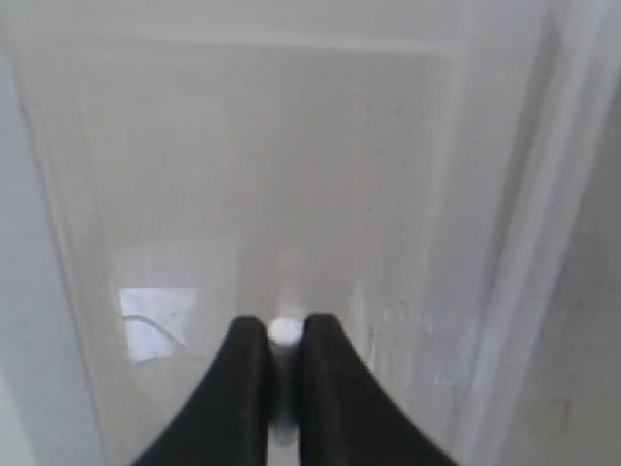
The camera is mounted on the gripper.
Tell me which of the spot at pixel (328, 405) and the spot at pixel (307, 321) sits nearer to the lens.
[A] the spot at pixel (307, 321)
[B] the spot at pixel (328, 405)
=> [B]
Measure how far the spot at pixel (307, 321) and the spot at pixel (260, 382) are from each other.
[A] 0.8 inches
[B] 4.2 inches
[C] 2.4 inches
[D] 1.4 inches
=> [A]
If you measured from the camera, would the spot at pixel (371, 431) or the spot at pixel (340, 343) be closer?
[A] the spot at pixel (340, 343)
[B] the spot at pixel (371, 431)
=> [B]
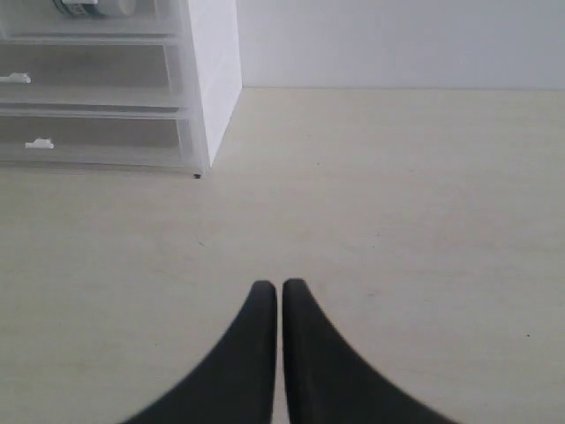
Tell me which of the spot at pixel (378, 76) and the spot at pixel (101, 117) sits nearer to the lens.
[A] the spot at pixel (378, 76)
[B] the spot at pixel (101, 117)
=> [B]
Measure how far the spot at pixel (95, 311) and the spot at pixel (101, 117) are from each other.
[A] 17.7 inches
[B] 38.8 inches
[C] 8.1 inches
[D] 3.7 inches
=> [C]
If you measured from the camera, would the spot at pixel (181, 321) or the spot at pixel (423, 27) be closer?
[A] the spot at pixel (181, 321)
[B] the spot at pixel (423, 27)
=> [A]
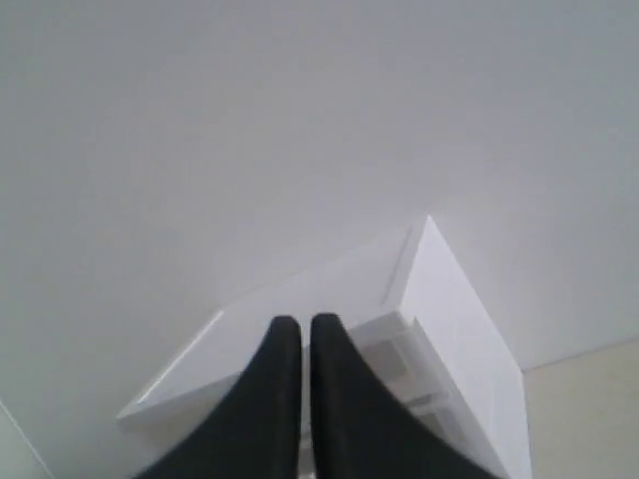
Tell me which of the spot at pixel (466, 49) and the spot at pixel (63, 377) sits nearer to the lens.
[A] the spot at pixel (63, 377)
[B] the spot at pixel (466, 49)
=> [B]
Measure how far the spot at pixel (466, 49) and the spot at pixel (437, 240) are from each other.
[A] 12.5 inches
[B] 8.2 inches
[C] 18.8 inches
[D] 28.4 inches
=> [B]
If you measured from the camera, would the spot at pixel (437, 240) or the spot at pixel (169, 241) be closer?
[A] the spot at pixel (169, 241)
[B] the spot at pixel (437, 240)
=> [B]
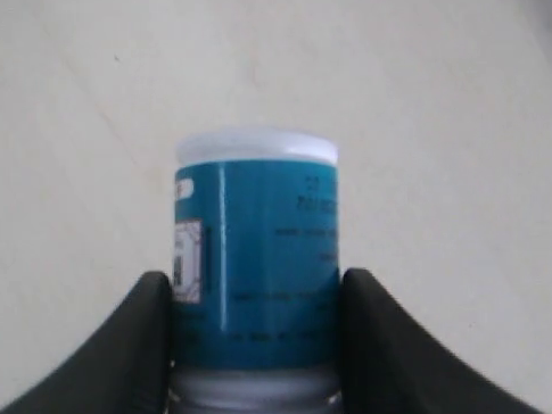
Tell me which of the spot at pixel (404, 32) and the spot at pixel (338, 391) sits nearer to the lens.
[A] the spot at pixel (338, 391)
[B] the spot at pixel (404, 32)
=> [A]
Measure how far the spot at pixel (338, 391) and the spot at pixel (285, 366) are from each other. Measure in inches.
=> 0.5 inches.
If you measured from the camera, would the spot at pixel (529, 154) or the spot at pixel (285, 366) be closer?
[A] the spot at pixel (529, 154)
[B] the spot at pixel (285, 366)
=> [B]
